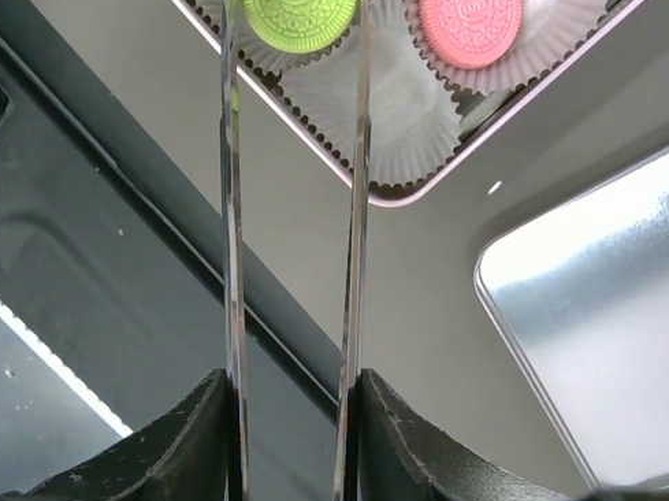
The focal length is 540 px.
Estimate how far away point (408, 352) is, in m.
0.300
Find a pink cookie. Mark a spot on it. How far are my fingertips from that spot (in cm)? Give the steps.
Where the fingertips would meet: pixel (294, 378), depth ≈ 14.9 cm
Pink cookie: pixel (469, 10), depth ≈ 20.2 cm
Forward = object depth - fingertip depth = 20.2 - 14.9 = 5.3 cm
Right of the fingertips ≈ 6.5 cm
Down from the fingertips ≈ -13.3 cm
Distance = √(forward² + right² + down²) = √(5.3² + 6.5² + (-13.3)²) = 15.7 cm
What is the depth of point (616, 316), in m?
0.267
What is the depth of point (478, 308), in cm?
28.2
